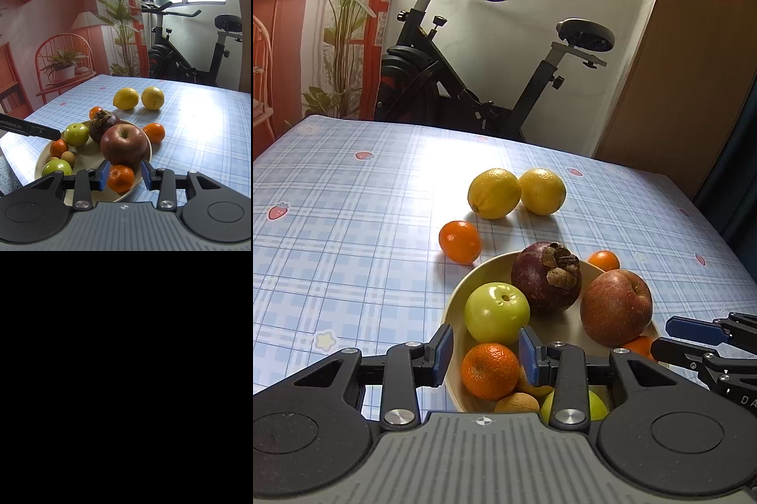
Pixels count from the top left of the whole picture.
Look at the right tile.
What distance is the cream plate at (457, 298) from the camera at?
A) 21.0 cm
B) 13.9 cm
A
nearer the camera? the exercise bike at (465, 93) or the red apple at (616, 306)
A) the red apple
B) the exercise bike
A
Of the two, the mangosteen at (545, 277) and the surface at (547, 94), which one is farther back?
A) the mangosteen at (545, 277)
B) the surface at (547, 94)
B
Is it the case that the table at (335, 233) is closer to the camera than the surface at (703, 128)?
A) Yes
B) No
A
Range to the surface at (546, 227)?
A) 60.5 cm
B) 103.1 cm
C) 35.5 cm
C
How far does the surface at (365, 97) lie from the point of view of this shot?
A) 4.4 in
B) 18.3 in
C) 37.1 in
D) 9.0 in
C
